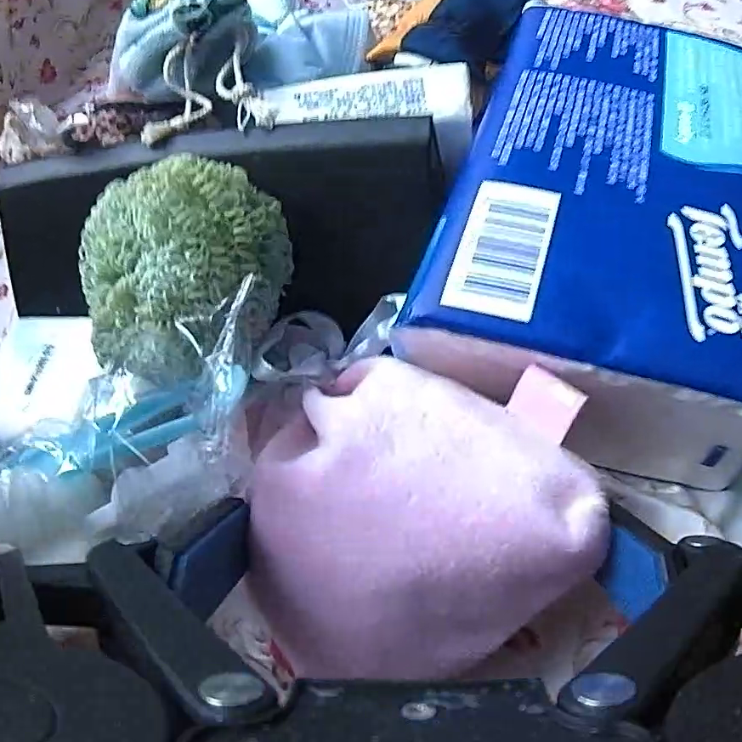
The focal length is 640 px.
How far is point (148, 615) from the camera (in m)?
0.07
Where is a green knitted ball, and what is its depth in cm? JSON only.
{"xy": [185, 262], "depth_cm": 14.6}
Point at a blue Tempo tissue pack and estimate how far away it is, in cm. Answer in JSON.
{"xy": [619, 202], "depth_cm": 15.9}
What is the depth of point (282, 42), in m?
0.24
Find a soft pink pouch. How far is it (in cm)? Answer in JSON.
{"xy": [423, 525], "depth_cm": 11.5}
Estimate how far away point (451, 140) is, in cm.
20.0
